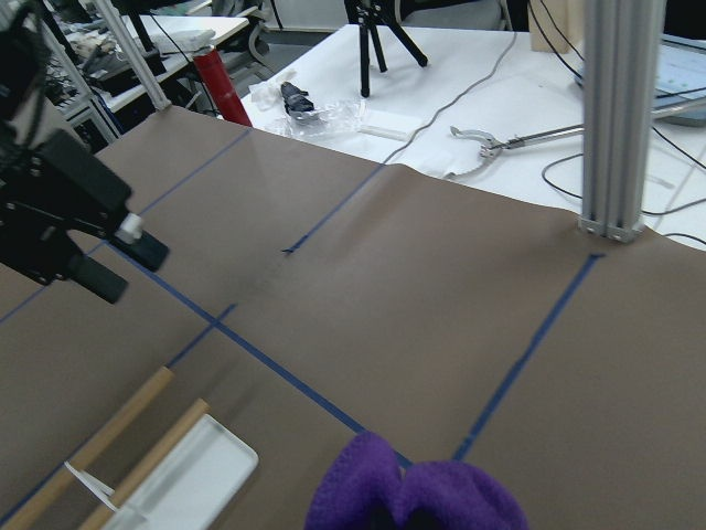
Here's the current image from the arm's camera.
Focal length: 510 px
Measured from the camera, the farther of the surface at (238, 246) and the surface at (659, 402) is the surface at (238, 246).
In camera coordinates, the surface at (419, 346) has a depth of sixty-two centimetres.
The surface at (300, 400) lies at roughly sixty-one centimetres from the camera.
The photo places the surface at (382, 96) at a depth of one hundred thirty centimetres.
From the camera's viewpoint, the farther of the surface at (252, 283) and the surface at (623, 357) is the surface at (252, 283).
